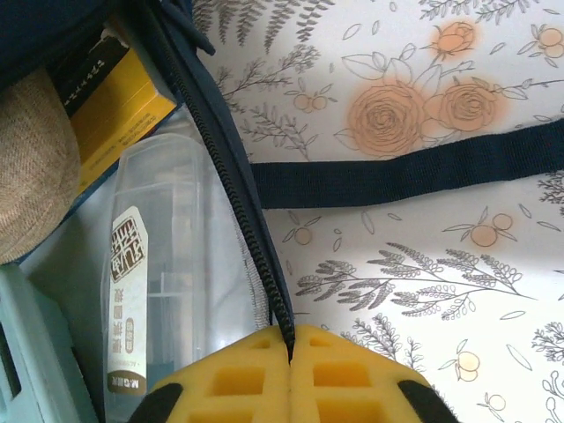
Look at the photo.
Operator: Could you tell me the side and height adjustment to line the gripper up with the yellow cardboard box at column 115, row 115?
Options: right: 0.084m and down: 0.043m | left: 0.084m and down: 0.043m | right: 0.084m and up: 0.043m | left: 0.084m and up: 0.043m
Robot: left: 0.084m and up: 0.043m
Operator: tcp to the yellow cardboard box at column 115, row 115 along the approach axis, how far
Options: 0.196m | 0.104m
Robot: 0.104m
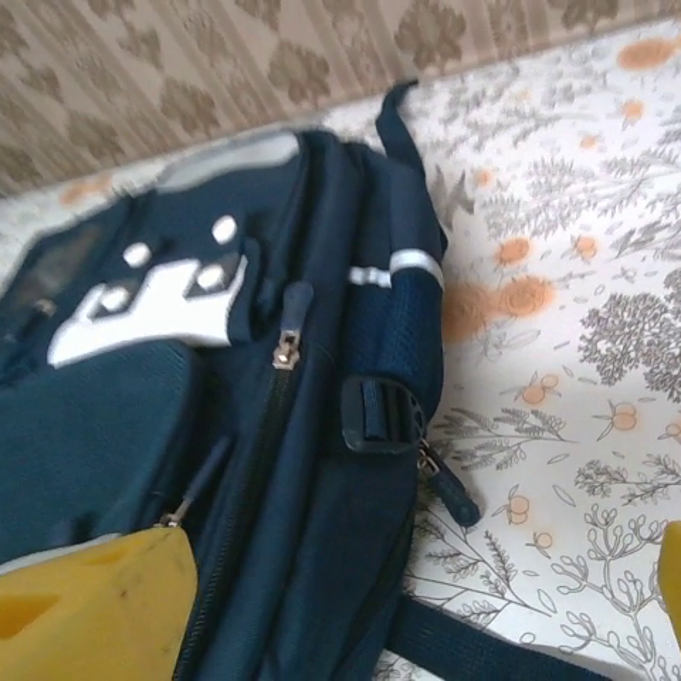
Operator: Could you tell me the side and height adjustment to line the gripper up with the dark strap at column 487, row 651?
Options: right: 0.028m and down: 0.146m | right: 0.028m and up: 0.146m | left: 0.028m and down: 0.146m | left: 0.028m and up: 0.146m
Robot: right: 0.028m and down: 0.146m
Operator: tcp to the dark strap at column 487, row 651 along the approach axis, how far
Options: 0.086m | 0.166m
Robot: 0.086m
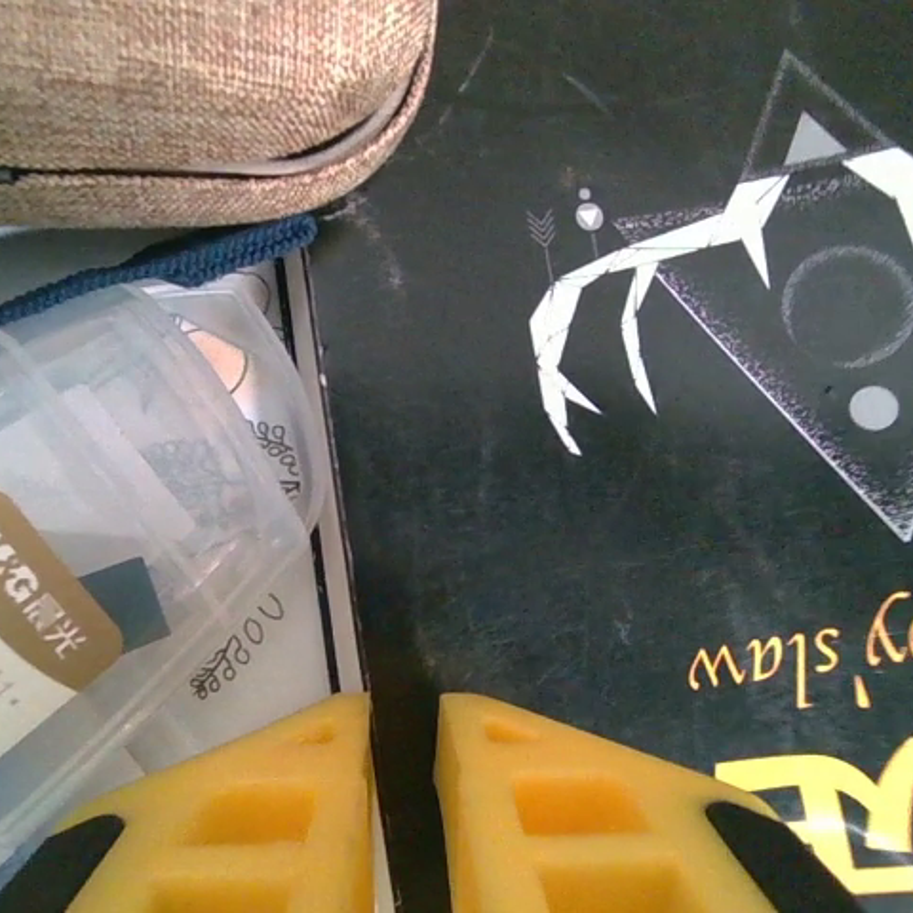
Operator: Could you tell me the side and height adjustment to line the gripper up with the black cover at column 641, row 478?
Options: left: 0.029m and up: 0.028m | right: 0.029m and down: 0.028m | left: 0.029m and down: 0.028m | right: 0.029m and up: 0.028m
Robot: right: 0.029m and up: 0.028m
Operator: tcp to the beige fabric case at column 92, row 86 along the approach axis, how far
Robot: 0.010m
